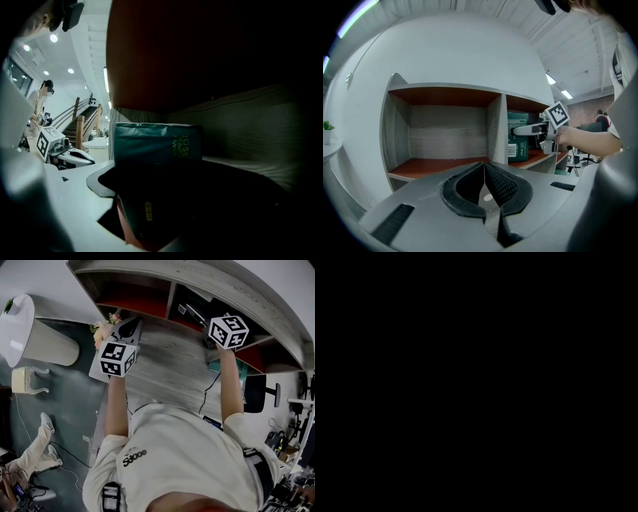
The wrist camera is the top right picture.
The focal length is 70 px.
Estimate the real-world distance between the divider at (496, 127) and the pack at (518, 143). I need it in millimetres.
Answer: 86 millimetres
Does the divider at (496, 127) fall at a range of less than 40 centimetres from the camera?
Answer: Yes
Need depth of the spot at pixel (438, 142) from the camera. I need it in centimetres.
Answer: 25.3 centimetres
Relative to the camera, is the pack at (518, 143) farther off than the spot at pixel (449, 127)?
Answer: No
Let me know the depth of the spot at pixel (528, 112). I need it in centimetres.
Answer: 37.4 centimetres
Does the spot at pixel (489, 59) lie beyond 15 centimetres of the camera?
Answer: Yes
